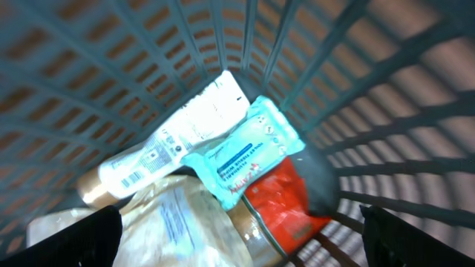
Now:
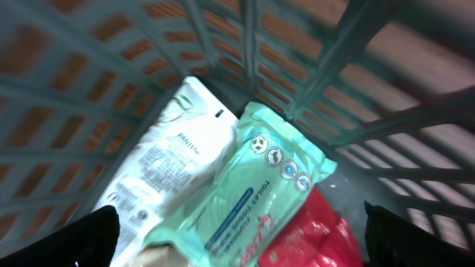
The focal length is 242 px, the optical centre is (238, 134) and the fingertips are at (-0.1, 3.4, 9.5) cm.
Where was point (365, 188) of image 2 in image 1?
[320, 165]
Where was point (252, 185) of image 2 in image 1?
[252, 142]
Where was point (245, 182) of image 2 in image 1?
[248, 139]
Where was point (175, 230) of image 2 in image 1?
[203, 155]
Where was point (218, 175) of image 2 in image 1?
[233, 132]
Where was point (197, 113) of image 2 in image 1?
[226, 94]
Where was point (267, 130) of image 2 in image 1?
[267, 113]
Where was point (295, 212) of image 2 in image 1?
[273, 166]
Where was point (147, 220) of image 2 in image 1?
[180, 152]
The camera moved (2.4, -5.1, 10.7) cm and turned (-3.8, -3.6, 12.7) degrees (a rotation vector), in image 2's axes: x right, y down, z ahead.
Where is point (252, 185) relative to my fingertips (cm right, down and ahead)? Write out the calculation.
In image 1: (252, 142)
Lens distortion: small
With the camera's turn undone = (252, 142) rotated by (3.8, 3.6, -12.7) degrees = (267, 121)
Disparity in y = 121 - 185 = -64 px
Pixels from centre = 121 - 134 = -13 px
Depth = (focal length · move down - pixels from centre · move ahead) / disparity = (242 · (-5.1) - (-13) · 10.7) / (-64) = (-1234.2 - (-139.1)) / (-64) = -1095.1 / (-64) = 17.1 cm
Right of the camera = (x - centre x) · depth / focal length = (252 - 238) · 17.1 / 242 = 1.0 cm
Down from the camera = (y - centre y) · depth / focal length = (185 - 134) · 17.1 / 242 = 3.6 cm
Offset = (right, down, depth) - fingertips = (1.0, 3.6, 17.1) - (-0.1, 3.4, 9.5) = (1.1, 0.2, 7.6) cm
Is that point where the fingertips would close? no
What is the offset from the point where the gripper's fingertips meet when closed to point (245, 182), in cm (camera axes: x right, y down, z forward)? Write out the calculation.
In image 1: (248, 139)
Lens distortion: small
With the camera's turn undone = (248, 139) rotated by (3.8, 3.6, -12.7) degrees = (262, 119)
Disparity in y = 119 - 182 = -63 px
Pixels from centre = 119 - 134 = -15 px
Depth = (focal length · move down - pixels from centre · move ahead) / disparity = (242 · (-5.1) - (-15) · 10.7) / (-63) = (-1234.2 - (-160.5)) / (-63) = -1073.7 / (-63) = 17.0 cm
Right of the camera = (x - centre x) · depth / focal length = (245 - 238) · 17.0 / 242 = 0.5 cm
Down from the camera = (y - centre y) · depth / focal length = (182 - 134) · 17.0 / 242 = 3.4 cm
Offset = (right, down, depth) - fingertips = (0.5, 3.4, 17.0) - (-0.1, 3.4, 9.5) = (0.6, 0.0, 7.5) cm
Is that point where the fingertips would close? no
